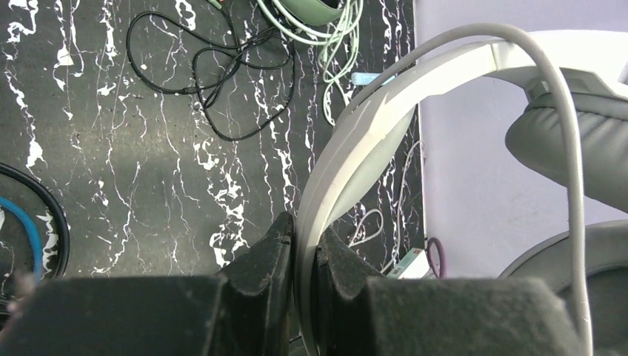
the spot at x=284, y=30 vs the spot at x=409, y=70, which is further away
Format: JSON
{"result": "spot at x=284, y=30"}
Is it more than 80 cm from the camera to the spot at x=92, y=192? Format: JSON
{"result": false}
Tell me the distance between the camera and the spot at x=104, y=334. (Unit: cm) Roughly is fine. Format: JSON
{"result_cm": 3}
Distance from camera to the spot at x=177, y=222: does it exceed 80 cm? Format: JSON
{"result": false}
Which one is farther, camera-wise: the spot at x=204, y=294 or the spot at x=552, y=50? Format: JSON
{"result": "spot at x=552, y=50"}
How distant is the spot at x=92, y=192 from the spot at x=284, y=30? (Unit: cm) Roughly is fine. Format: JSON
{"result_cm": 33}
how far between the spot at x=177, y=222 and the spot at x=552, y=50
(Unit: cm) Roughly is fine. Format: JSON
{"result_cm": 43}
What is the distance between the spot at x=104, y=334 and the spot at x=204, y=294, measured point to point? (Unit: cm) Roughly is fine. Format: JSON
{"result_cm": 1}
